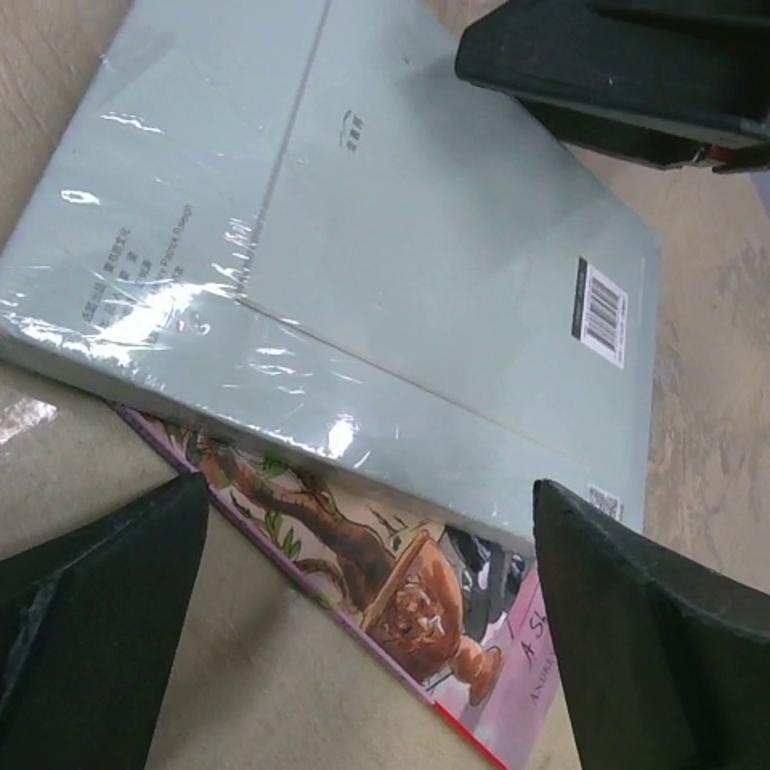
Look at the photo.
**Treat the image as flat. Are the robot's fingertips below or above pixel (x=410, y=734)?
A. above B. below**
A. above

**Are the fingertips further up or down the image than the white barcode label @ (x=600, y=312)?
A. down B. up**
A. down

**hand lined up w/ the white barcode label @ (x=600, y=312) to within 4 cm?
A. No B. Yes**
A. No

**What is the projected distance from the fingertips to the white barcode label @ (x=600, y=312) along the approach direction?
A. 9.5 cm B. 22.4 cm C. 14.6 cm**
A. 9.5 cm

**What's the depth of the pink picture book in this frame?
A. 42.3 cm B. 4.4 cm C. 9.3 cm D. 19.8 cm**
D. 19.8 cm

